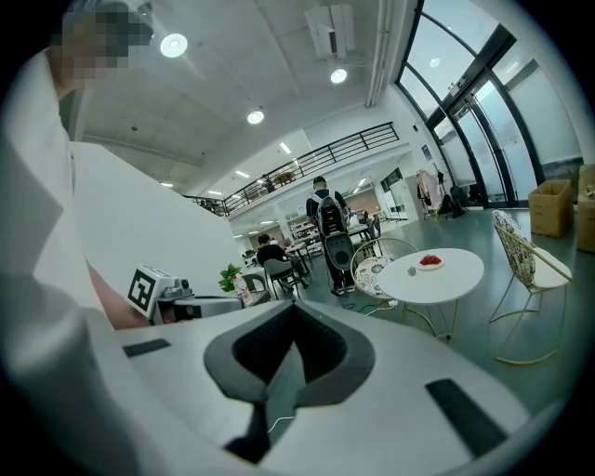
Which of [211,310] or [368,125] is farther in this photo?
[368,125]

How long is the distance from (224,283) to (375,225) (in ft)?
8.10

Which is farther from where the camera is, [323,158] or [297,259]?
[323,158]

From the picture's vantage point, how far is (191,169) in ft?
16.68

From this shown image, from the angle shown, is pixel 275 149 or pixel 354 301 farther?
pixel 275 149

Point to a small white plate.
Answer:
[429, 267]

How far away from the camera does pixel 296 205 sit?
525.6 centimetres

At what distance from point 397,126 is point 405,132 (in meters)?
0.47

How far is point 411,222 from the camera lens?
4.17m

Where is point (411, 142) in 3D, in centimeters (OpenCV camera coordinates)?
(376.0, -302.7, 336.0)

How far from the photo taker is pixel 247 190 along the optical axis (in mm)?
5837

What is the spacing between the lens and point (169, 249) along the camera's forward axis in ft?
5.99

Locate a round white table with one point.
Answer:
[447, 277]

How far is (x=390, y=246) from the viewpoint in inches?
122.72

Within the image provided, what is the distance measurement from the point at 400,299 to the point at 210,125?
635.4 cm

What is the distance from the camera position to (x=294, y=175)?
16.960 ft

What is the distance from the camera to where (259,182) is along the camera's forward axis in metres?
5.73

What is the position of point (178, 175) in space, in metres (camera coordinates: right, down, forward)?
(-5.389, -2.723, 5.035)

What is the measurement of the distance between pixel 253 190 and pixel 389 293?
6.11 meters
